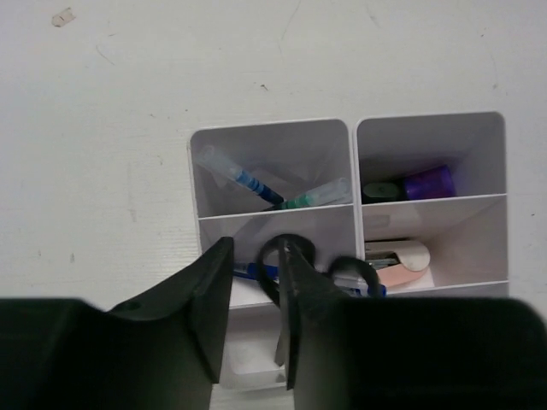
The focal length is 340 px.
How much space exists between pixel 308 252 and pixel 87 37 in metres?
0.370

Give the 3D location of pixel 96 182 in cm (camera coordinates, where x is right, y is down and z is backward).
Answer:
(-16.8, -2.5, -32.8)

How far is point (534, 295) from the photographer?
295mm

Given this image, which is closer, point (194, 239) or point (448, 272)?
point (448, 272)

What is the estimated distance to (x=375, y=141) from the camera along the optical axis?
0.720ft

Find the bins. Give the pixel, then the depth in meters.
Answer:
(273, 126), 0.197 meters

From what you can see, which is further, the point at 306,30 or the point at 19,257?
the point at 306,30

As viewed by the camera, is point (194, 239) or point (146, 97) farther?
point (146, 97)

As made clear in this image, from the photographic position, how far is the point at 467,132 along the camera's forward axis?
8.61 inches

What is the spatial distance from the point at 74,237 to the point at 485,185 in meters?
0.338

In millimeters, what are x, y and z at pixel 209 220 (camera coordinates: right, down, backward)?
(-33, 7, -196)

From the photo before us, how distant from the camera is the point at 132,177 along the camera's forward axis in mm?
331

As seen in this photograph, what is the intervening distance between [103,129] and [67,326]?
1.184 ft

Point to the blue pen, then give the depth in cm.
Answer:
(248, 272), 27.6 cm

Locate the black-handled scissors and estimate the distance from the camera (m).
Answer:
[355,272], 0.200 m

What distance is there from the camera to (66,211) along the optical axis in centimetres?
31.6

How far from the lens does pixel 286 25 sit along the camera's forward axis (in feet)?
1.341

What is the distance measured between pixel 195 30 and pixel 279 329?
0.353 metres

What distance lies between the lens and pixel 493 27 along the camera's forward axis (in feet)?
1.354

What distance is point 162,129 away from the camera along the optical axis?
1.153 ft
